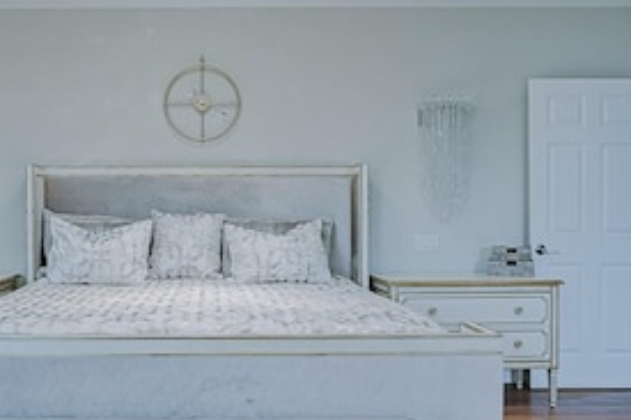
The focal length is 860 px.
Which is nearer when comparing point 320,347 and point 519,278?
point 320,347

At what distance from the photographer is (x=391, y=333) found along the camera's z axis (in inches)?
111

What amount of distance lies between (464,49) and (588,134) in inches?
34.9

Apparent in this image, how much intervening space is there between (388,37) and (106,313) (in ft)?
9.77

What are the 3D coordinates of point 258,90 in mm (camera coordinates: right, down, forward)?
(-363, -722, 5354)

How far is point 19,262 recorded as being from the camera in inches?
202

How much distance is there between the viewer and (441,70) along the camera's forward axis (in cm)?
553

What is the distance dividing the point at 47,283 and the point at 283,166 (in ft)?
5.40

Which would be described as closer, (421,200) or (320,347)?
(320,347)

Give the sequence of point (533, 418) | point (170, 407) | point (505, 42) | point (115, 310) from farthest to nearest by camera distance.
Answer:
1. point (505, 42)
2. point (533, 418)
3. point (115, 310)
4. point (170, 407)

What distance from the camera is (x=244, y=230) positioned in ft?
15.7

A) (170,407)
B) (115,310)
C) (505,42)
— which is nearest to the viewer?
(170,407)

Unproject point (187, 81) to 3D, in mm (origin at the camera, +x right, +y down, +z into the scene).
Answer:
(-792, -780, 5293)

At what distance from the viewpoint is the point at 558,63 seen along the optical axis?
5.64m

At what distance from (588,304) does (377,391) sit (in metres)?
3.05

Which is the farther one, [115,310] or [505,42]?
[505,42]

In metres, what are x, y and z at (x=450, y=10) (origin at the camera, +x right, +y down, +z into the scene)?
(0.79, -1.20, 5.55)

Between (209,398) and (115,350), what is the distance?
1.11 ft

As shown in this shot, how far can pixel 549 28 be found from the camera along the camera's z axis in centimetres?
565

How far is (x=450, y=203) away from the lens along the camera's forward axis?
5498mm

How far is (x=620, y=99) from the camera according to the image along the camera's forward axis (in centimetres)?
553

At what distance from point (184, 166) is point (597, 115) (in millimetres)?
2469

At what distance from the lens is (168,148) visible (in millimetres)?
5262
